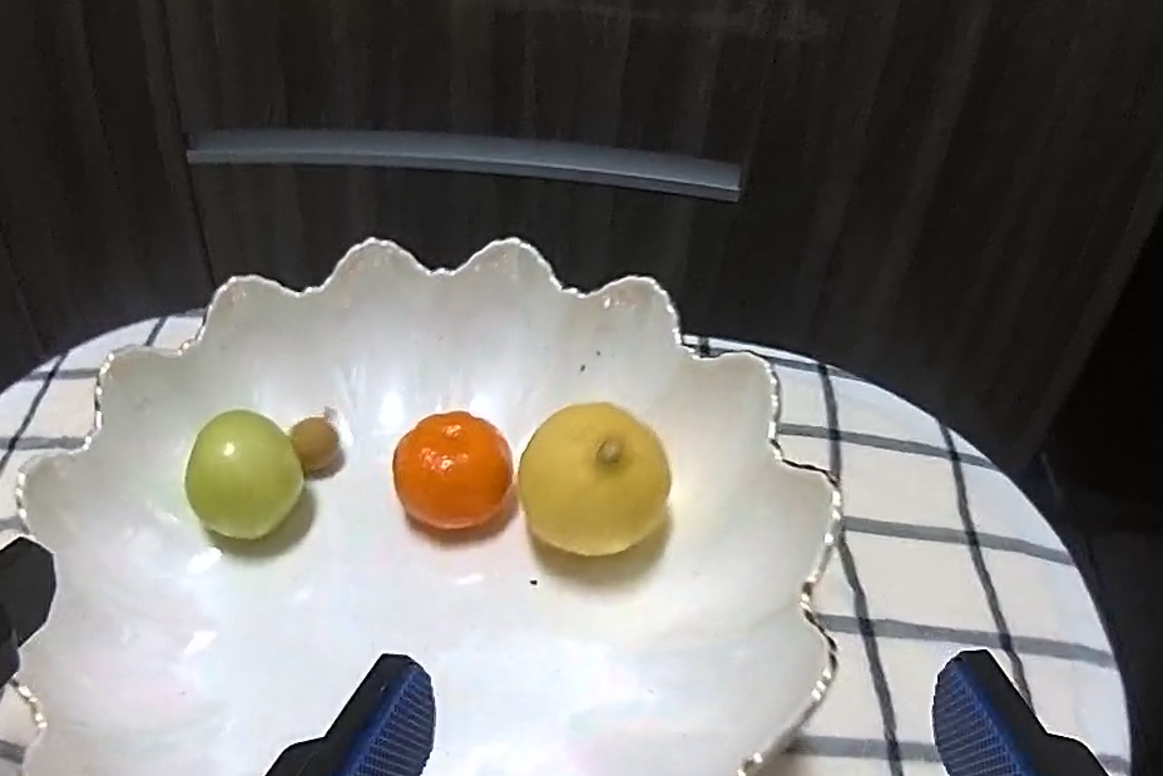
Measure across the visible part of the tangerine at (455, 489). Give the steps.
True size ≈ 4.6 cm
Edges: (446, 413), (461, 535)
Size in pixels = √((461 - 446)² + (535 - 413)²) = 123 px
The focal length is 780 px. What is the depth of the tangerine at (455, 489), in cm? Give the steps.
Distance = focal length · true size / size in pixels = 780 · 4.6 / 123 = 29.2 cm
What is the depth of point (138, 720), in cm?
20.1
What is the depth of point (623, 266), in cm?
75.6
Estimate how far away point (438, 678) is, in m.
0.249
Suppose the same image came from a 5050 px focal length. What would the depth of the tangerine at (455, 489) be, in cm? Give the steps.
Distance = focal length · true size / size in pixels = 5050 · 4.6 / 123 = 188.9 cm
